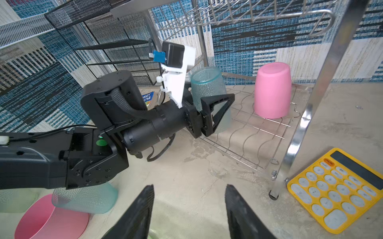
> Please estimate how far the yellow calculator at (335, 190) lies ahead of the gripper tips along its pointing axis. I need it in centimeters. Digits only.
9.7
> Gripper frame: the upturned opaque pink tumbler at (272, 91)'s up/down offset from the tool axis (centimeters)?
up by 0.6
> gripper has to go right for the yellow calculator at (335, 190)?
yes
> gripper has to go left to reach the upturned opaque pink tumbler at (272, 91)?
no
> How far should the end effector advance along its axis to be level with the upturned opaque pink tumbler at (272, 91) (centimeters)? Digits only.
21.6
